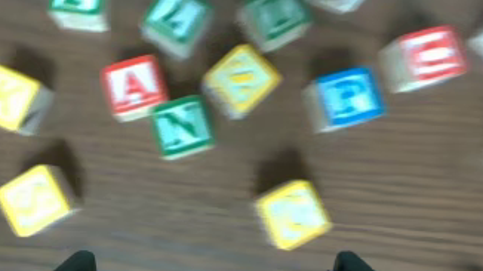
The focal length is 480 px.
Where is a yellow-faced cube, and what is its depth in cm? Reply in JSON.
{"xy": [292, 213], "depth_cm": 26.8}
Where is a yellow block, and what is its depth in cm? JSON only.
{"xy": [3, 96], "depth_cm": 27.1}
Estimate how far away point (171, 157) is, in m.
0.276
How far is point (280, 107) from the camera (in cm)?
30.9
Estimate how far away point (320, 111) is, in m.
0.291
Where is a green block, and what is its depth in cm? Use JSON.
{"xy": [181, 119], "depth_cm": 27.4}
